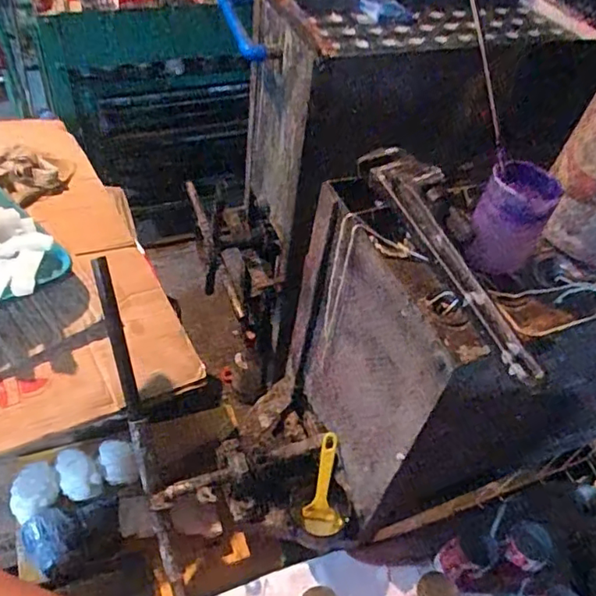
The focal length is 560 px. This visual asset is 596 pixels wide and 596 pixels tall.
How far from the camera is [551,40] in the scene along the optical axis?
4.007 feet

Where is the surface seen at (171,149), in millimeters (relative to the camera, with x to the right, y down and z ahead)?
(-463, -543, 2029)

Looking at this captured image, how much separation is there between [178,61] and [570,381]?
1.308 meters

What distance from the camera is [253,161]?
1.315 metres

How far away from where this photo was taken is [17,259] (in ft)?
2.311

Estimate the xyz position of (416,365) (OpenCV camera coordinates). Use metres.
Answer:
(0.108, 0.062, 0.508)

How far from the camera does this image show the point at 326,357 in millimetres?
712

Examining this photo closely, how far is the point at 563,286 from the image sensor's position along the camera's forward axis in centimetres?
56.5

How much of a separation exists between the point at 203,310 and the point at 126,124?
0.689 m

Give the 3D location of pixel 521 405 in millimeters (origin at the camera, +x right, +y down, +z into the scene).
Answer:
(259, 124, 644)

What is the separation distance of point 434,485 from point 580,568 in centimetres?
36.8

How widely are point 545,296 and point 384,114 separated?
0.732 meters

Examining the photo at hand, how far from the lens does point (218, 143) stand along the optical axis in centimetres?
207.5

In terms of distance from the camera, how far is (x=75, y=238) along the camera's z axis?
80.1 centimetres

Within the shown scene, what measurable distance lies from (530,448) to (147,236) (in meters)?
1.848

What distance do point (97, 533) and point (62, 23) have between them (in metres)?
1.236

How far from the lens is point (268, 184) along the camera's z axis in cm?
124.6

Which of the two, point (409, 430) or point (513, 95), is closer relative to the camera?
point (409, 430)

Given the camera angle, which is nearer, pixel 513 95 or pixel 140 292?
pixel 140 292

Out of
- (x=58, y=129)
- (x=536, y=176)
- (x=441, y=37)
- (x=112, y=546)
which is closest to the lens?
(x=536, y=176)

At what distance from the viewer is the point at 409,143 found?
1.256 m

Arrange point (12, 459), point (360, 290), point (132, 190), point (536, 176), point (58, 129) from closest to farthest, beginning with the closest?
point (536, 176)
point (360, 290)
point (12, 459)
point (58, 129)
point (132, 190)

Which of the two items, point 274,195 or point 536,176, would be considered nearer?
point 536,176
